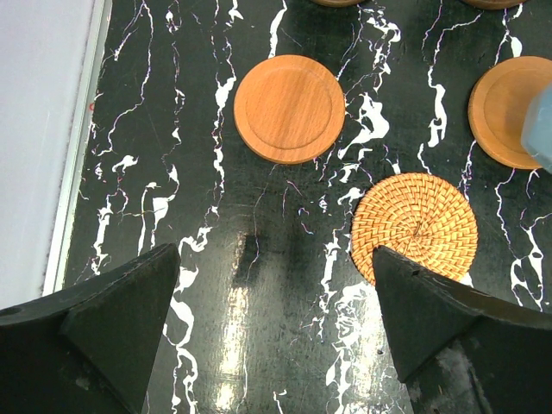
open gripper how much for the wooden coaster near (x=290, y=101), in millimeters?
My estimate is 89 mm.
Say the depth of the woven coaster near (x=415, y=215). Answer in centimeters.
Depth: 26.1 cm.
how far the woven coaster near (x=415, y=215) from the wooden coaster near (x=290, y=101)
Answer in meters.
approx 0.134 m
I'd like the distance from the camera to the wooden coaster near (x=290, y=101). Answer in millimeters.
272 mm.
